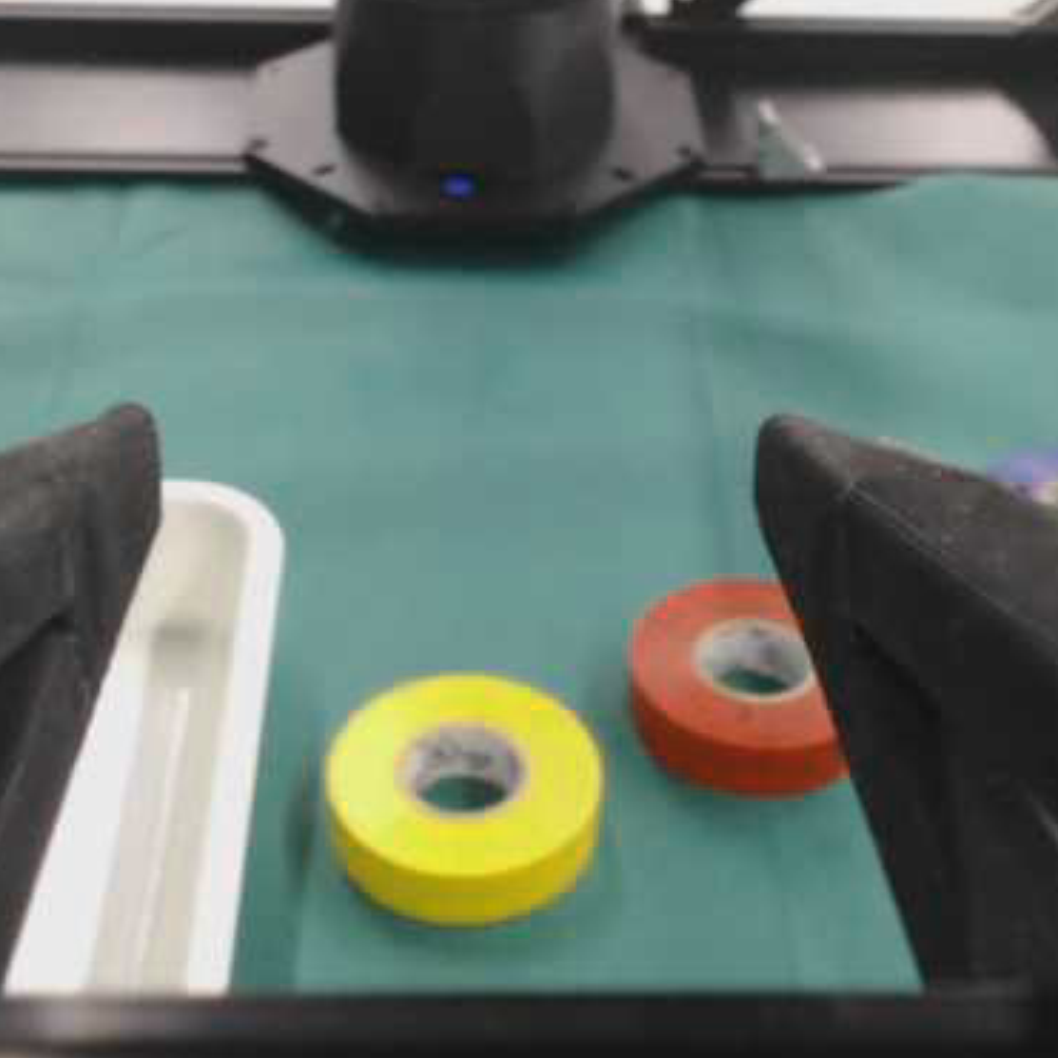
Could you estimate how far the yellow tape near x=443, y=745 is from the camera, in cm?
Around 51.9 cm
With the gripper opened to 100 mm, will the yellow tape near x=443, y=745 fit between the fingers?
Yep
